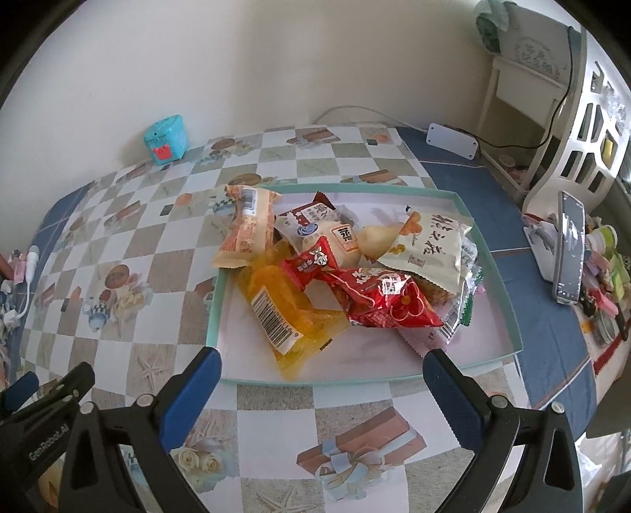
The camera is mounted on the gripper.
Question: quick q: the spot at (413,260) under 34 centimetres from the cam? (yes/no)
Answer: Yes.

Question: camera to the spot at (353,431) distance pls
Use cm.
Answer: 17

Question: Is the spot at (195,365) more than 20 centimetres from where the picture was taken? (yes/no)
Answer: No.

Question: Given the spot at (506,386) and the spot at (527,254), return the one closer to the camera.
Answer: spot at (506,386)

Question: Measure the spot at (527,254) to the spot at (327,148), straight line. Use cm.
Answer: 40

Question: distance camera the spot at (344,462)
Use cm.
Answer: 15

Question: What's the depth to the spot at (327,148), in cm?
Answer: 41

Question: How far is the spot at (195,365) away from the spot at (344,462), in cm?
Answer: 15

